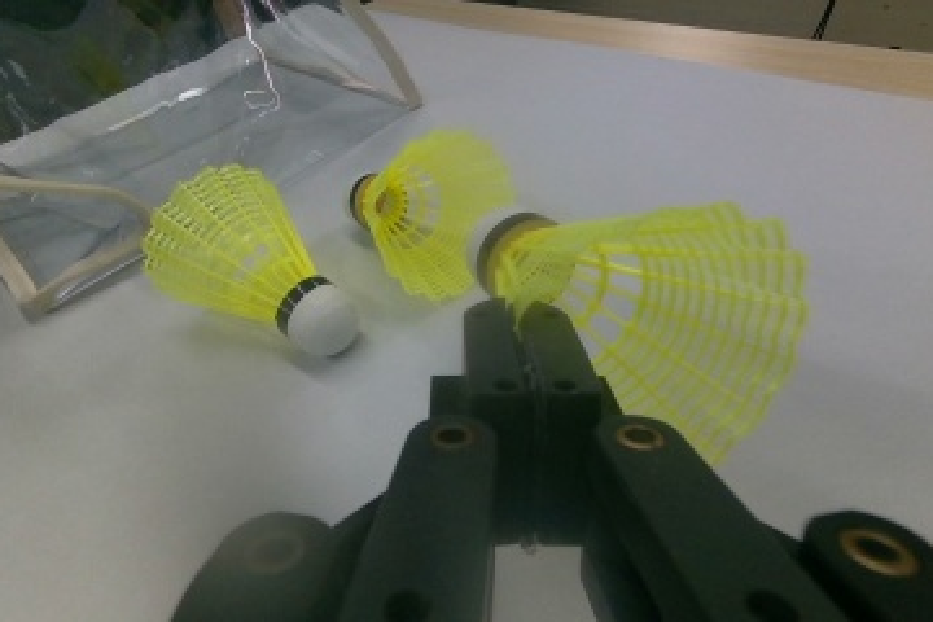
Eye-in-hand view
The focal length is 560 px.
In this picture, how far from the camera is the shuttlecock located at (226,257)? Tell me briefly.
The distance from the camera to the shuttlecock located at (226,257) is 20.7 cm.

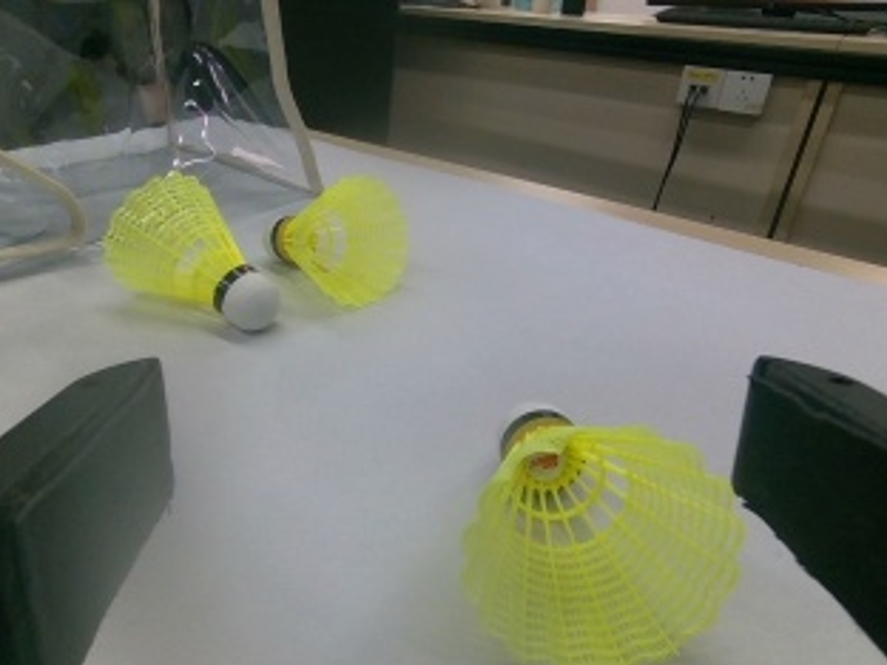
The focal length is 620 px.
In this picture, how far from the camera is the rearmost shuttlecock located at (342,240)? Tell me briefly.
The distance from the camera to the rearmost shuttlecock located at (342,240) is 32.6 cm.

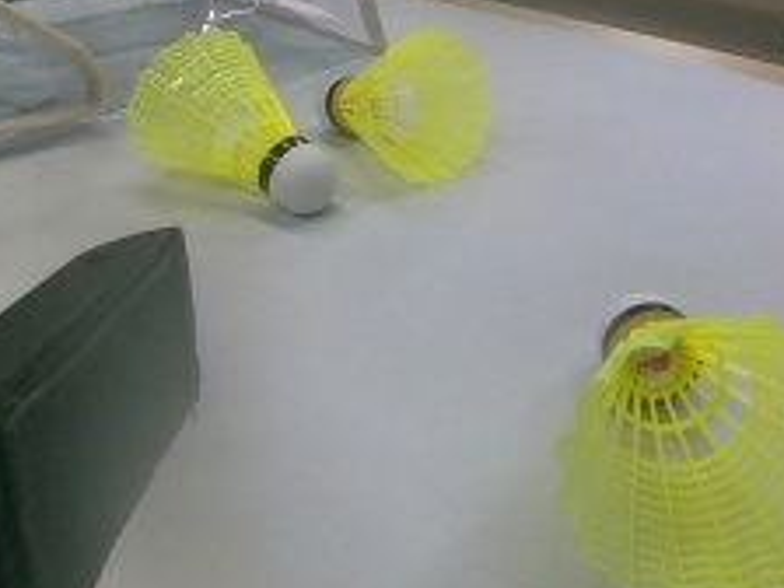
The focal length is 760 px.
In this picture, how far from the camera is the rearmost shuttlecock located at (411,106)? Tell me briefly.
The distance from the camera to the rearmost shuttlecock located at (411,106) is 34.4 cm.

